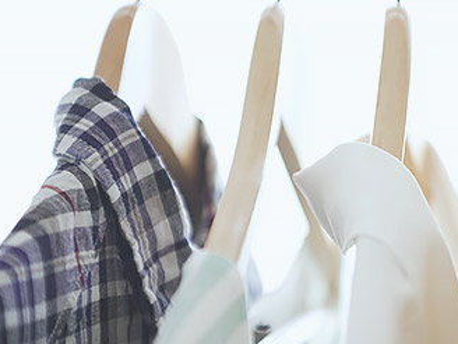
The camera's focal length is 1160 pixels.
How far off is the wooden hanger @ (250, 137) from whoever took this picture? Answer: 62.8 centimeters
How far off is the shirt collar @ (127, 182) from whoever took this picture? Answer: 62.7 centimeters
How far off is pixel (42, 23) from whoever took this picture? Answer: 90.7 centimeters
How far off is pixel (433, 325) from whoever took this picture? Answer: 56.1 centimeters
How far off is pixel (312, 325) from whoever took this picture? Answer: 77.1 centimeters
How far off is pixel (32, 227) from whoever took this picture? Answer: 55.2 centimeters
